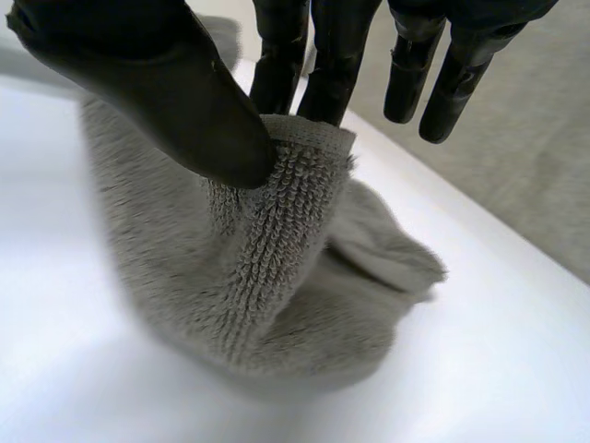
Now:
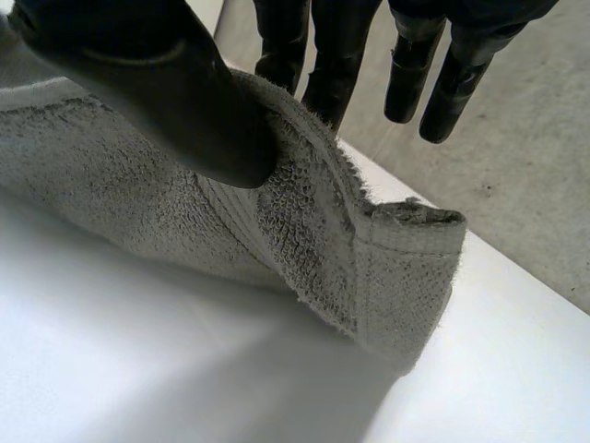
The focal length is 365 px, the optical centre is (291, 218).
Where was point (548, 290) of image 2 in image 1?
out of view
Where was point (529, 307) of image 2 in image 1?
out of view
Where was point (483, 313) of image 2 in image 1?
out of view
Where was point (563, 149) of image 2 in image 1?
out of view
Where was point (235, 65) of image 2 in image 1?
hidden
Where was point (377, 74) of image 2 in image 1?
[503, 110]
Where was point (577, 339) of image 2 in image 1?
out of view
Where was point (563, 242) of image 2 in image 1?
out of view
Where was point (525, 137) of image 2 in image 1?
out of view
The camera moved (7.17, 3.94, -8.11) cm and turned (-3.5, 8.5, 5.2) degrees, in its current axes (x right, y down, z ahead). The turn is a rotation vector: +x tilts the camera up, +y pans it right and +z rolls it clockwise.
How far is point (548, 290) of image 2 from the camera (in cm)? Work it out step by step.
Match in image 1: out of view, so can't triangulate
Estimated depth ~ 55.2 cm
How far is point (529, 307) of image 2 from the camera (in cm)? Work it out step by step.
Match in image 1: out of view, so can't triangulate
Estimated depth ~ 48.7 cm
